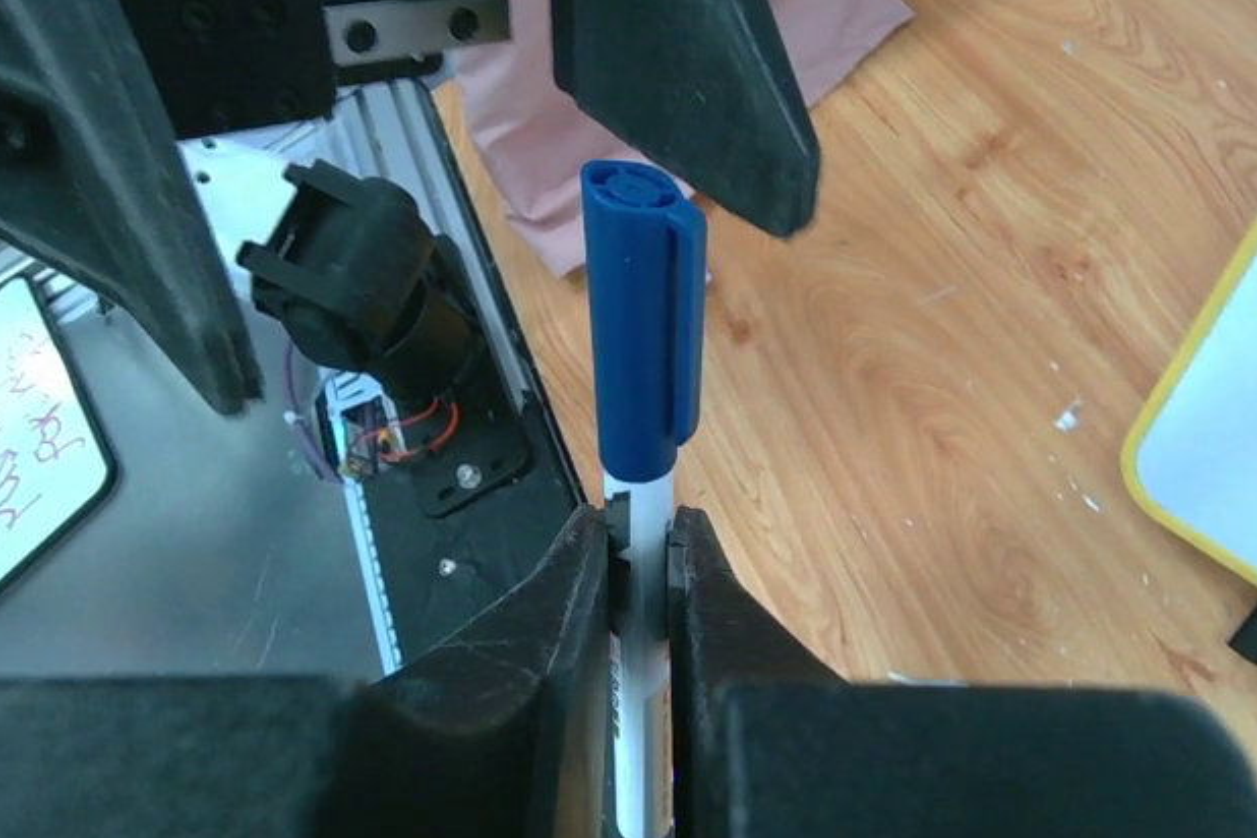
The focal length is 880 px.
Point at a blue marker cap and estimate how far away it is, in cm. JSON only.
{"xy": [643, 224], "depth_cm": 9.7}
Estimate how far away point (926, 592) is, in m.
0.388
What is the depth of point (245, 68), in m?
0.142
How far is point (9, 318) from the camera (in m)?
0.726
